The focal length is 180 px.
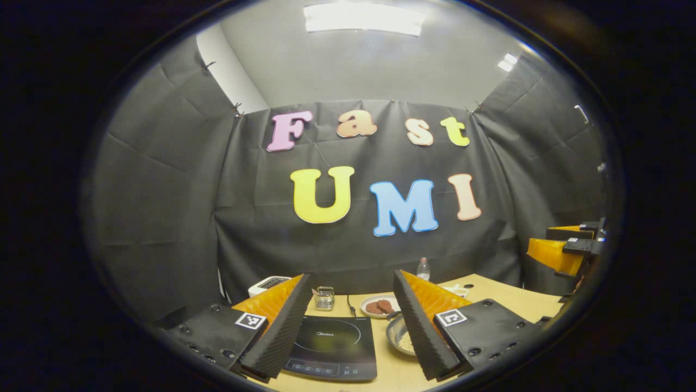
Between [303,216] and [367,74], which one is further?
[367,74]

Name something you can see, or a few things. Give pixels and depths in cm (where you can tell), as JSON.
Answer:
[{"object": "wooden table", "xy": [505, 296]}, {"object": "induction cooktop", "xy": [333, 347]}, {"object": "toaster", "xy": [266, 283], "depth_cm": 60.5}, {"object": "pot", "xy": [398, 333]}, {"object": "small wire holder", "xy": [325, 298]}, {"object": "bottle", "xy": [423, 269], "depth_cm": 71.1}]

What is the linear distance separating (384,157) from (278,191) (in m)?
0.665

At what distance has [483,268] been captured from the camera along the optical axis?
811 mm

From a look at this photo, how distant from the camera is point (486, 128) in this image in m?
0.993

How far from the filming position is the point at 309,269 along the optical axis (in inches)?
33.84

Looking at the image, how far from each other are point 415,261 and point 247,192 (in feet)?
3.567

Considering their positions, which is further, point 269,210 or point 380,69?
point 380,69

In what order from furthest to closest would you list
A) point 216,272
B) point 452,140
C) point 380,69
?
point 380,69 → point 452,140 → point 216,272

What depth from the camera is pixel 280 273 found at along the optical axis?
84.9 cm

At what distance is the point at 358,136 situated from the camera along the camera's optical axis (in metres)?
1.027

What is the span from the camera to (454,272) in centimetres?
82.2

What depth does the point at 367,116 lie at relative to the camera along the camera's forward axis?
3.546 feet

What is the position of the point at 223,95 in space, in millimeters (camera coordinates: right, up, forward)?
(-1028, 984, 892)

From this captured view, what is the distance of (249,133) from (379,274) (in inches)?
54.31

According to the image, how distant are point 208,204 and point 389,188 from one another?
109.3 cm

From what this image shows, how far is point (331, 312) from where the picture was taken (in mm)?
627

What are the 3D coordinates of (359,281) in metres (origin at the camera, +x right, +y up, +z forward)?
(0.061, -0.499, 0.852)
